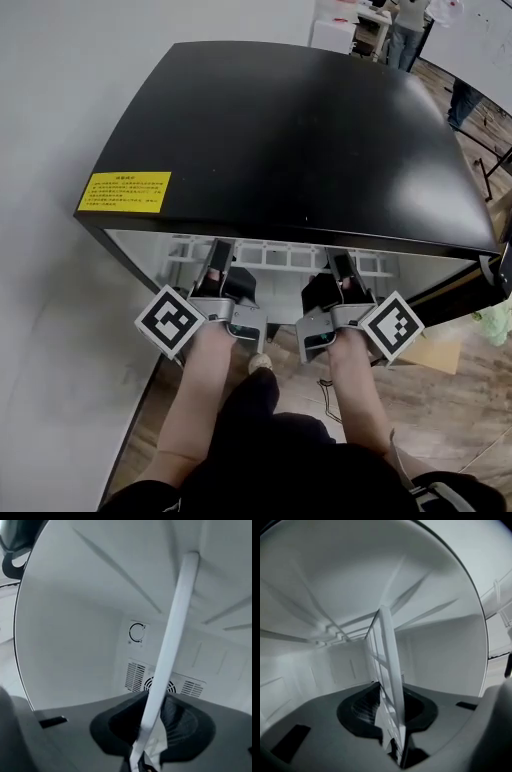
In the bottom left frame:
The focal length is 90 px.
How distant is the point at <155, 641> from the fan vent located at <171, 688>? 4.9 in
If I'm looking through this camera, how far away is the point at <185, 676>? Roughly 7.3 in from the viewpoint.
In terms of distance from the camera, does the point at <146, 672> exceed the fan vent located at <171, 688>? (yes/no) yes
